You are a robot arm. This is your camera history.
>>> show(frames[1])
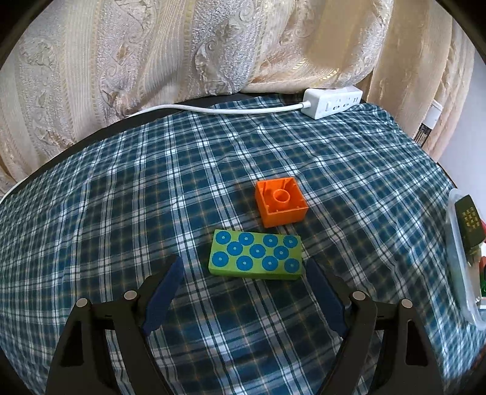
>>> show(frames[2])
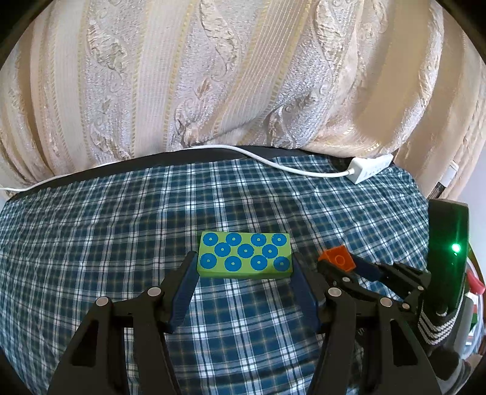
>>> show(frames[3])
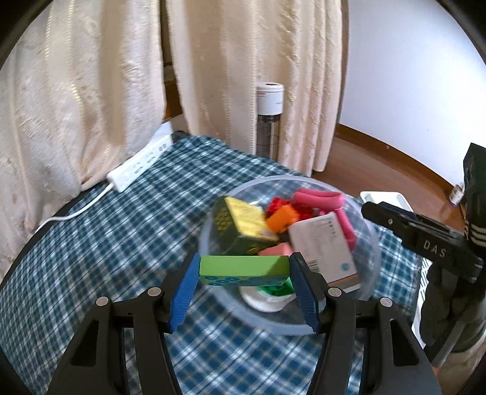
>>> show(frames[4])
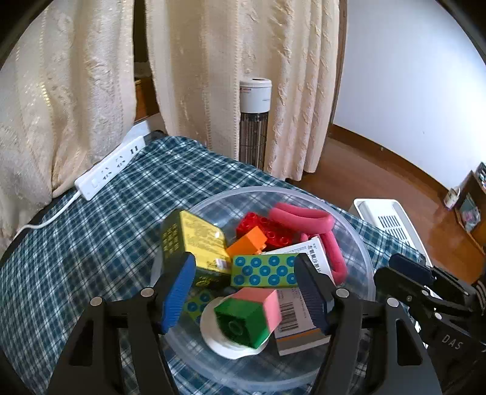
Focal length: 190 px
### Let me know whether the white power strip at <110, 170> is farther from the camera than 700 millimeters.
no

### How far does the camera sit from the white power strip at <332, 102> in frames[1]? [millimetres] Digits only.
247

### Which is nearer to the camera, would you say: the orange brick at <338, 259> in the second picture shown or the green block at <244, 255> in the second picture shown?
green block

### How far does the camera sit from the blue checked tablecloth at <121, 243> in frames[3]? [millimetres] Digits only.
246

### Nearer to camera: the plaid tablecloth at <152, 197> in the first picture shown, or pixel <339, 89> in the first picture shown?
plaid tablecloth at <152, 197> in the first picture shown

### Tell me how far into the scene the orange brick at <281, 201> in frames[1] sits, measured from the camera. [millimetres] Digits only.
141

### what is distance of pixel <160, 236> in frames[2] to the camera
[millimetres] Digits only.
208

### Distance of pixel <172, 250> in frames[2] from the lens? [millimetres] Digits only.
197

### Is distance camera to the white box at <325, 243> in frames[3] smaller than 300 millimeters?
yes

